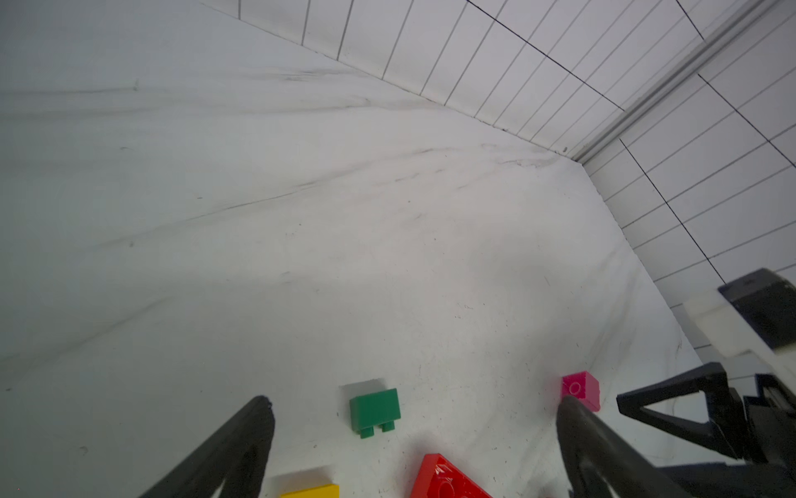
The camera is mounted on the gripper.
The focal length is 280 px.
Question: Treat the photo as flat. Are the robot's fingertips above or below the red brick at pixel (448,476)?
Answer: above

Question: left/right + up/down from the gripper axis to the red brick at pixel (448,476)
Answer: 2.4 cm to the right; 12.5 cm down

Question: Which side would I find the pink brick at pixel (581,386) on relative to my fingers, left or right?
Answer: right

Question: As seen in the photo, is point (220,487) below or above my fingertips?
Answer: below

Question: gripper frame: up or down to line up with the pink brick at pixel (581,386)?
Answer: down

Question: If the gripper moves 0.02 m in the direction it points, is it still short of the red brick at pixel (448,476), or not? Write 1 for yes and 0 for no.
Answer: 1

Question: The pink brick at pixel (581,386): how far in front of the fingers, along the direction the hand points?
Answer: approx. 13.9 cm

